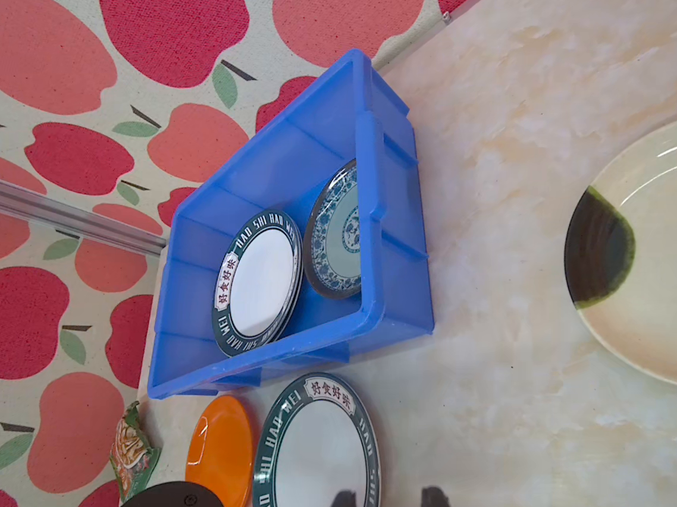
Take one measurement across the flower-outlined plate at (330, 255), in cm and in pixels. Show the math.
Real size ≈ 13.4 cm
Opposite edges: (330, 180), (332, 298)
Apparent size = √((332 − 330)² + (298 − 180)²) = 118 px
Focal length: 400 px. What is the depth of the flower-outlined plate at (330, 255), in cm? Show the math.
Depth = focal length × real size ÷ apparent size = 400 × 13.4 ÷ 118 = 45.4 cm
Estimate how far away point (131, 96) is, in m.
0.55
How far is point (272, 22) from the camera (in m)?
0.47
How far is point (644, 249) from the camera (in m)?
0.25
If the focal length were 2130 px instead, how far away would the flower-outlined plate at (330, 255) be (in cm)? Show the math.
Depth = focal length × real size ÷ apparent size = 2130 × 13.4 ÷ 118 = 241.9 cm
